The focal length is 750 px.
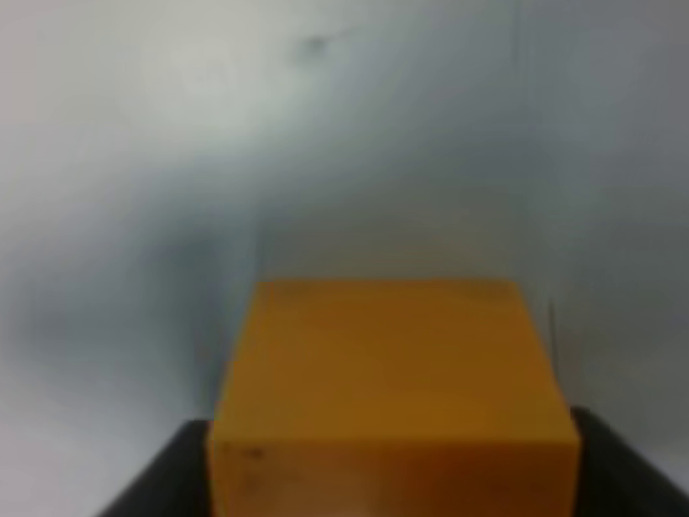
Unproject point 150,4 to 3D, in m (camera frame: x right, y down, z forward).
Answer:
(-0.026, -0.034, 0.101)

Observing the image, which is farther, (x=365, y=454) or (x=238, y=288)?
(x=238, y=288)

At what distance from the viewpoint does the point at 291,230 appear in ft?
0.369

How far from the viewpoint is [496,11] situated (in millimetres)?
100

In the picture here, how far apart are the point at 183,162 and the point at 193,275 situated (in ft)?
0.057

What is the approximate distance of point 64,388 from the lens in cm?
12.3

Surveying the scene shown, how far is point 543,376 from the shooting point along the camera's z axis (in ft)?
0.328

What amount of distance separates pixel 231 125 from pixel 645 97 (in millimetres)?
57

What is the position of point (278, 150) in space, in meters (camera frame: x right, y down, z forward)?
(-0.009, -0.015, 0.108)

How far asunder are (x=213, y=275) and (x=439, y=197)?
3.6 centimetres

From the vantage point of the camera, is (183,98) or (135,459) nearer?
(183,98)

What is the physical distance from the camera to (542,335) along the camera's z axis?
0.119m

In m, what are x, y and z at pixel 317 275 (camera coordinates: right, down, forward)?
(-0.004, 0.003, 0.116)

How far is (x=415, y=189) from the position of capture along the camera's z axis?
0.110 meters

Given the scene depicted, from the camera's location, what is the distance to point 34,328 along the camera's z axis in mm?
119

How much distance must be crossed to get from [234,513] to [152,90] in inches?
2.27

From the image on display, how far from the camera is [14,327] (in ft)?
0.389

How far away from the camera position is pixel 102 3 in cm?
10.1

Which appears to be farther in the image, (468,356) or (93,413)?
(93,413)

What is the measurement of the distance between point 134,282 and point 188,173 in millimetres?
20

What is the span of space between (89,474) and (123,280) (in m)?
0.030
